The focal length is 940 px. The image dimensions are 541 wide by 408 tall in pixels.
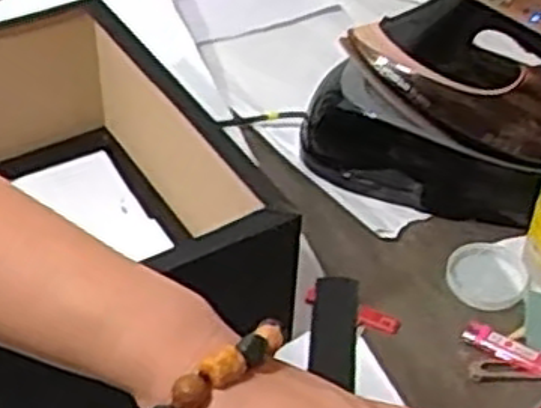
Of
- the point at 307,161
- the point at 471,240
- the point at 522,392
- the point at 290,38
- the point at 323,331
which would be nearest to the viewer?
the point at 323,331

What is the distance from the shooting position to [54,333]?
0.374 meters

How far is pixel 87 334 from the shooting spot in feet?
1.218

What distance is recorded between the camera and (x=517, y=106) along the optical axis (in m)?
0.888

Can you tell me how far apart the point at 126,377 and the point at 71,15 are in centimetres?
60.7

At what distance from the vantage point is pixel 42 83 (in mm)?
995

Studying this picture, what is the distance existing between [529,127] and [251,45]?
1.254 ft

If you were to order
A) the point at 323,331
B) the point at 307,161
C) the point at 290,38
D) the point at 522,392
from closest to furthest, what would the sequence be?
the point at 323,331 → the point at 522,392 → the point at 307,161 → the point at 290,38

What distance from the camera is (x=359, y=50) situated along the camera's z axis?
922 mm

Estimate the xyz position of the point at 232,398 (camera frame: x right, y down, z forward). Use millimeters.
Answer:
(-15, 77, 371)

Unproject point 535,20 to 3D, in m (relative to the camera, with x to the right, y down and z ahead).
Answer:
(0.234, -0.161, 0.836)

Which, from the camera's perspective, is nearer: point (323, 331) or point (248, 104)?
point (323, 331)

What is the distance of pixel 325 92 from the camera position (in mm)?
965

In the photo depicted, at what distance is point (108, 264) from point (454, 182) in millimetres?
615

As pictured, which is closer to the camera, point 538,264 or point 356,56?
point 538,264

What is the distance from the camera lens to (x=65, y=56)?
0.954 m

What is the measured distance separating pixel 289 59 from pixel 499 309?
0.414 m

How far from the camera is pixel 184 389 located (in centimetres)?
36.3

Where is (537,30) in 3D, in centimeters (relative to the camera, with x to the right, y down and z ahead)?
(24.1, -15.6, 85.7)

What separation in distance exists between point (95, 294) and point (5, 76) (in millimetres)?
694

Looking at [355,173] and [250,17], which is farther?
[250,17]

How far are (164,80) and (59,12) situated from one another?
145mm

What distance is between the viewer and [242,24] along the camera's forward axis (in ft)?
3.899
